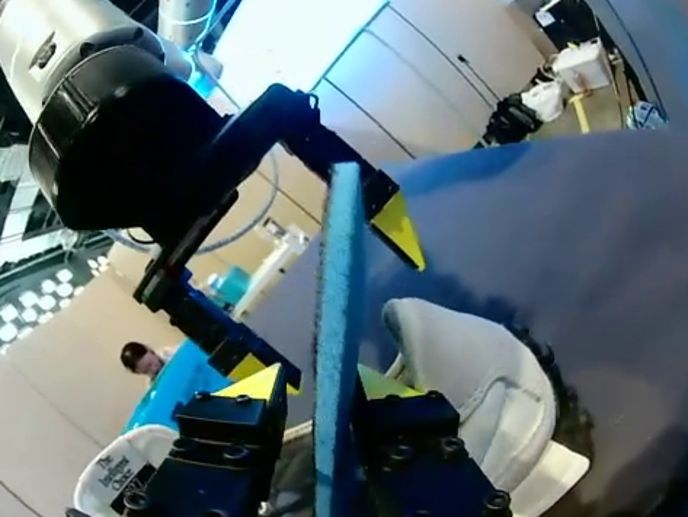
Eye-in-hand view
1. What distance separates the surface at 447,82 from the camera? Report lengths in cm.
193.0 centimeters
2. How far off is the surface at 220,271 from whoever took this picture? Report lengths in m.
2.311 meters
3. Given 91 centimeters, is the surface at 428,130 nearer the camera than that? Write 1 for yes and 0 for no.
0
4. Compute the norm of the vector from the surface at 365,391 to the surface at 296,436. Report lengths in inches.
2.7 inches
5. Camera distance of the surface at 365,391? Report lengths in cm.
9.1 centimeters
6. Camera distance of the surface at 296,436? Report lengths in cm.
13.2 centimeters
